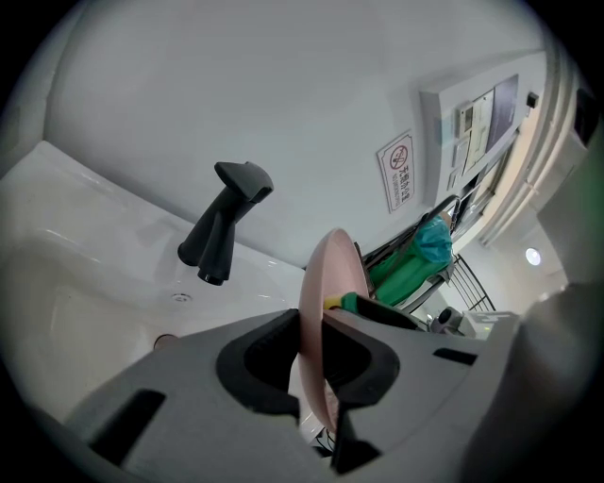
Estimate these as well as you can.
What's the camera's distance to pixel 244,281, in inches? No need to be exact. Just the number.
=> 11
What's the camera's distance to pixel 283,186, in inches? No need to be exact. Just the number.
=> 11
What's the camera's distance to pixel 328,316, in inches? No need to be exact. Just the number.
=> 3
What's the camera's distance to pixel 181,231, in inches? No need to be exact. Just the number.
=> 8
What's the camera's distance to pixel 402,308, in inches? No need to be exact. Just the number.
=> 22
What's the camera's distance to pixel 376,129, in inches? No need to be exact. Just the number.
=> 9
